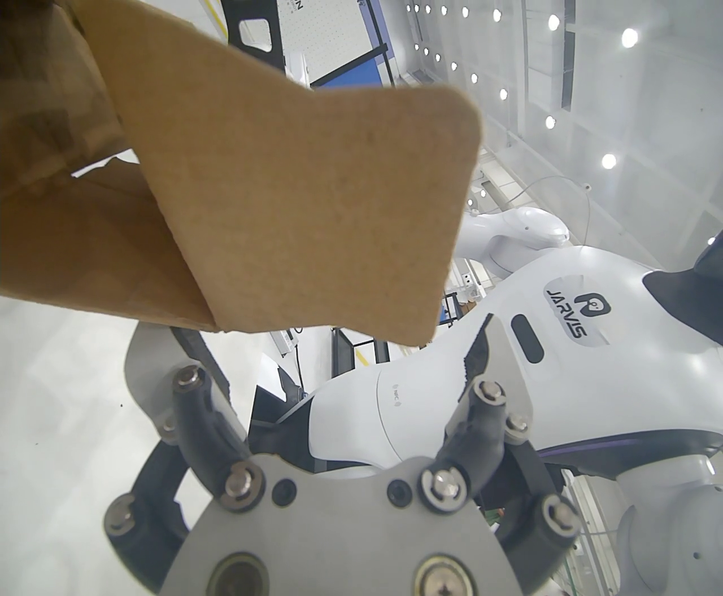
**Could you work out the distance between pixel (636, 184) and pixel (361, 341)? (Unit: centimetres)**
394.4 centimetres

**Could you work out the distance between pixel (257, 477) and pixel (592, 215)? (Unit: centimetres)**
537.0 centimetres

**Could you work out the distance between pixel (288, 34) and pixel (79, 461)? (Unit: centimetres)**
308.9 centimetres

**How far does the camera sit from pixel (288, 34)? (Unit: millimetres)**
2136 millimetres

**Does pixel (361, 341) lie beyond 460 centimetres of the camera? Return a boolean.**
false

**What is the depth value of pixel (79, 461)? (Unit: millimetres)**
198 millimetres

